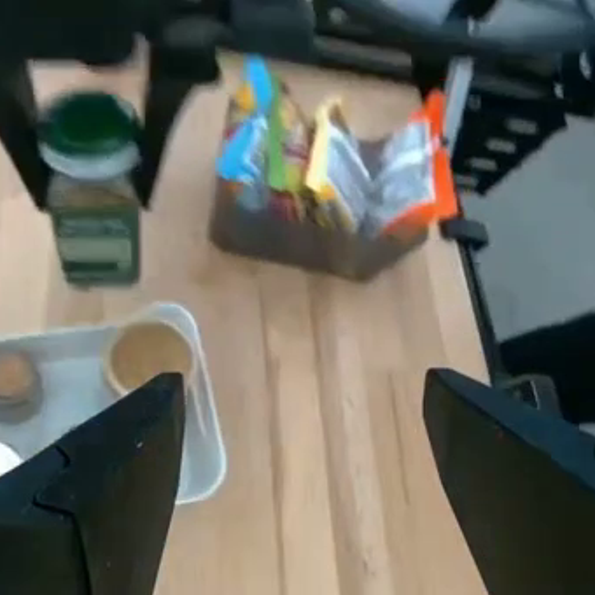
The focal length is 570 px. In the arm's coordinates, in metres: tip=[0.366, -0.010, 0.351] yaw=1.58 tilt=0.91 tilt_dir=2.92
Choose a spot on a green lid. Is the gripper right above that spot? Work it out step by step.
Green lid: pixel (91, 130)
Where the gripper would land: (123, 557)
Gap right in the image ≈ -0.055 m
Gap up in the image ≈ 0.142 m
Image right, in the arm's axes = (cos(yaw), sin(yaw)) = (cos(1.58), sin(1.58)) = (-0.009, 1.000)
Image up, in the arm's axes = (-sin(yaw), cos(yaw)) = (-1.000, -0.009)
Move = gap right × image right + gap up × image up = -0.055 × (-0.009, 1.000) + 0.142 × (-1.000, -0.009) = (-0.142, -0.056) m
Goal = tip + move = (0.366, -0.010) + (-0.142, -0.056) = (0.224, -0.066) m
Length of the move = √((-0.142)² + (-0.056)²) = 0.153 m
Lined up (within 0.02 m)? 0.153 ≥ 0.02, so no
